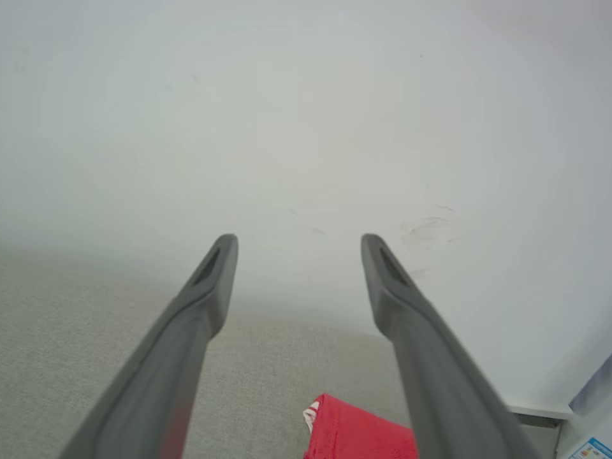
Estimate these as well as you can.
Work out how far the spot at pixel column 357, row 391 is from the spot at pixel column 294, row 444.
a: 102 millimetres b: 49 millimetres c: 24 millimetres d: 12 millimetres
=> a
Work out how far the spot at pixel column 568, row 236 is from the spot at pixel column 208, row 138.
a: 667 millimetres b: 210 millimetres c: 375 millimetres d: 118 millimetres
=> a
Work out how far the spot at pixel column 387, row 89 is from the spot at pixel column 459, row 266.
a: 722 millimetres b: 353 millimetres c: 172 millimetres d: 1477 millimetres
=> b
